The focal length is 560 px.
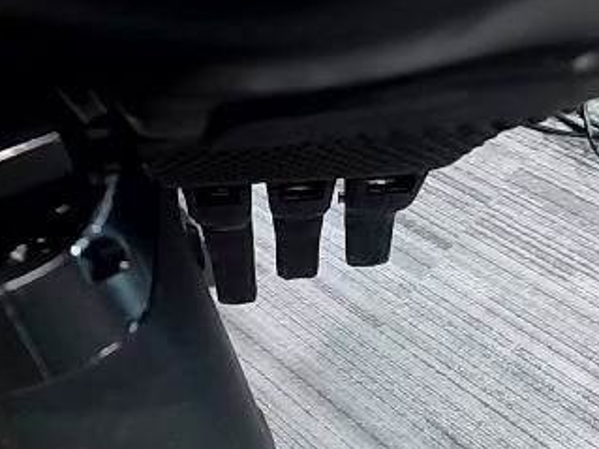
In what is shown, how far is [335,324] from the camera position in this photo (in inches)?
24.85

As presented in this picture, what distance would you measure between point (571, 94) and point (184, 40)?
35 mm

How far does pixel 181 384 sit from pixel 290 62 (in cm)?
3.2

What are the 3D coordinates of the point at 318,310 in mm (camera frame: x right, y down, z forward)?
(22, 98, 642)

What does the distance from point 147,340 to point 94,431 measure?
10 millimetres

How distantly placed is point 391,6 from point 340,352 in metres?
0.59

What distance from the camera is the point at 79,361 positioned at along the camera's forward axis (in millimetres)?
48

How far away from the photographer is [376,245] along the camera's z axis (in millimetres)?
162

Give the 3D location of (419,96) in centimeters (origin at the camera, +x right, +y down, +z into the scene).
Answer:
(1.0, -1.1, 5.3)

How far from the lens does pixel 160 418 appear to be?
55mm

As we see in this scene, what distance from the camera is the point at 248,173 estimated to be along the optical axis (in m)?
0.07

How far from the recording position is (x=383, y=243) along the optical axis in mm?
162

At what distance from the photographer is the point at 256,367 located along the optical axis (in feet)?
2.01

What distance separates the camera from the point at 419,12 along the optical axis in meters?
0.05

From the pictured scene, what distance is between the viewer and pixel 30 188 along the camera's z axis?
5.2cm

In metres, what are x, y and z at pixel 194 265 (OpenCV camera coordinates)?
(-0.012, 0.005, 0.063)

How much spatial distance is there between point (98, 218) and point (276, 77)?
0.02 metres

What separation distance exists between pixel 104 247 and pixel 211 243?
3.80 inches
